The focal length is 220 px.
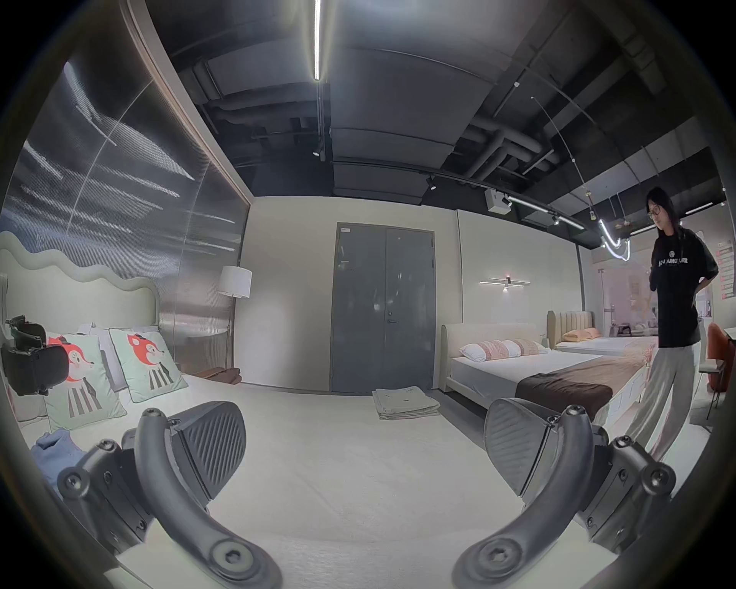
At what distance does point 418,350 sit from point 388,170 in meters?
2.412

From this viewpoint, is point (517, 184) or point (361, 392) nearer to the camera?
point (361, 392)

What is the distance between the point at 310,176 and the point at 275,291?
186.1 cm

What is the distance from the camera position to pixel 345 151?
208.9 centimetres

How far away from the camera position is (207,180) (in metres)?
1.707

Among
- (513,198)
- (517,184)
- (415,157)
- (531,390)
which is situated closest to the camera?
(531,390)

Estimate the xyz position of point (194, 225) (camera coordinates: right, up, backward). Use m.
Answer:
(-1.735, 0.702, -1.661)

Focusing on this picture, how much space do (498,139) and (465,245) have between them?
1744 millimetres

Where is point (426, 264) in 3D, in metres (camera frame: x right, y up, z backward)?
(0.837, 0.453, -3.058)

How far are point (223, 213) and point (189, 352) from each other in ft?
5.514

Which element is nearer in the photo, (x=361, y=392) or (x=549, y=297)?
(x=361, y=392)

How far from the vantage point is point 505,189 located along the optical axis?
7.911 feet

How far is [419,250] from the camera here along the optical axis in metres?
3.075

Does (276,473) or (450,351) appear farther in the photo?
(450,351)

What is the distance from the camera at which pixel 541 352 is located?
242.9cm

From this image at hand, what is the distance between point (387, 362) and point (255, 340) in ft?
5.899

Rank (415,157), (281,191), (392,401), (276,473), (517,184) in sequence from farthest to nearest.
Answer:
1. (517,184)
2. (281,191)
3. (415,157)
4. (392,401)
5. (276,473)

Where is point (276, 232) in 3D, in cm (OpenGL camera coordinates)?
(-130.9, 91.3, -287.4)

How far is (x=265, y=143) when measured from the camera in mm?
2797

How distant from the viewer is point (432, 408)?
3.089 ft

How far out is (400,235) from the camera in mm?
3069

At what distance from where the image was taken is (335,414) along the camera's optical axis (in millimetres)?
944

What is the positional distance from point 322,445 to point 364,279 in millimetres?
2399
